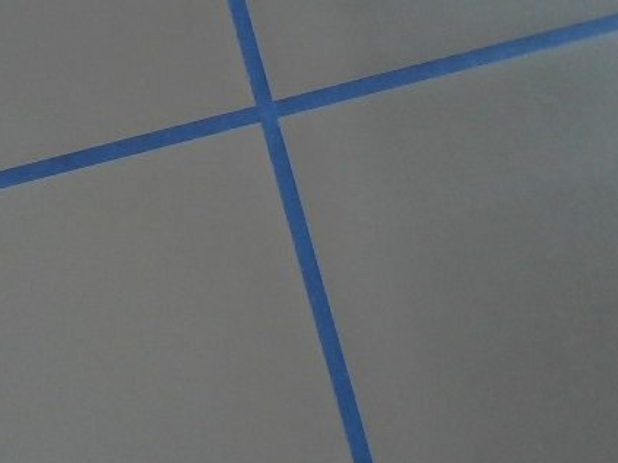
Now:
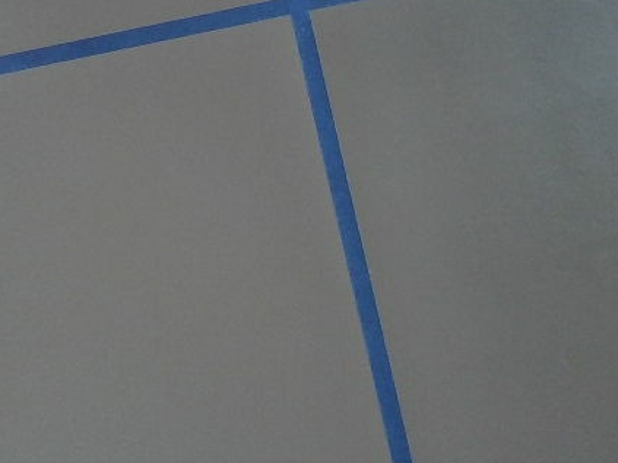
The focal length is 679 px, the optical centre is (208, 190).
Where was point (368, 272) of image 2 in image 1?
[347, 368]
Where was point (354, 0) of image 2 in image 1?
[320, 106]
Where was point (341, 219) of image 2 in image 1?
[318, 317]
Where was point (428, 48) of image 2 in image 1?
[393, 149]
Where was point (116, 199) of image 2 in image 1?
[101, 307]
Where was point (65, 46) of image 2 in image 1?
[47, 161]
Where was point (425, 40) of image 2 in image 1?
[390, 140]
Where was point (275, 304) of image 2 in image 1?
[258, 403]
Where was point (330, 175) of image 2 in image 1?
[306, 275]
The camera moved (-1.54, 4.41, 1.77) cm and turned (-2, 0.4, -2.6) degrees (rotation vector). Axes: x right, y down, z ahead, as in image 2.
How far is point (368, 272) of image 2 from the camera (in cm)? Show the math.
Same point in image 1: (347, 368)
Lens distortion: small
Without the rotation = (347, 368) rotated by (2, -0.4, 2.6) degrees = (333, 349)
Disparity in y = 349 - 272 = 77 px
Pixels from centre = 349 - 190 = 159 px
Depth = (focal length · move down - pixels from centre · move ahead) / disparity = (679 · 4.41 - 159 · 1.77) / 77 = (2994.39 - 281.43) / 77 = 2712.96 / 77 = 35.2 cm
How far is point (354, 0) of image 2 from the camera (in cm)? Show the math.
Same point in image 1: (320, 106)
Lens distortion: small
Without the rotation = (320, 106) rotated by (2, -0.4, 2.6) degrees = (320, 87)
Disparity in y = 87 - 0 = 87 px
Pixels from centre = 87 - 190 = -103 px
Depth = (focal length · move down - pixels from centre · move ahead) / disparity = (679 · 4.41 - (-103) · 1.77) / 87 = (2994.39 - (-182.31)) / 87 = 3176.7 / 87 = 36.5 cm
